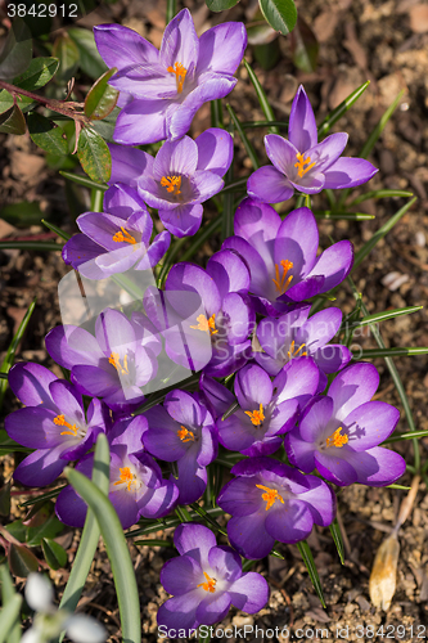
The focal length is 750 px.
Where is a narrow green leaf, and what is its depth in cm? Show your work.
Location: (261, 97)
Edge pixels: (244, 58), (276, 133)
Size in pixels = sqrt((276 - 244)^2 + (133 - 58)^2) = 82 px
Physical size: about 4.1 cm
Depth = focal length * physical size / size in pixels = 750 * 4.1 / 82 = 37.5 cm
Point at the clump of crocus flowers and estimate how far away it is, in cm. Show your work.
Location: (206, 333)
Edge pixels: (185, 9), (221, 616)
Size in pixels = sqrt((221 - 185)^2 + (616 - 9)^2) = 608 px
Physical size: about 24.4 cm
Depth = focal length * physical size / size in pixels = 750 * 24.4 / 608 = 30.1 cm
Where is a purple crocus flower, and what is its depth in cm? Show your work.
Location: (169, 75)
Edge pixels: (120, 102), (246, 34)
Size in pixels = sqrt((246 - 120)^2 + (102 - 34)^2) = 143 px
Physical size: about 6.1 cm
Depth = focal length * physical size / size in pixels = 750 * 6.1 / 143 = 32.0 cm
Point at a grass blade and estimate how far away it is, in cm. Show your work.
Location: (381, 233)
Edge pixels: (352, 269), (415, 197)
Size in pixels = sqrt((415 - 352)^2 + (269 - 197)^2) = 96 px
Physical size: about 4.9 cm
Depth = focal length * physical size / size in pixels = 750 * 4.9 / 96 = 38.3 cm
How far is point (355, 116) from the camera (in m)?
0.484
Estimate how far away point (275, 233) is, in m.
0.323
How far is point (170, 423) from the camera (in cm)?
30.2
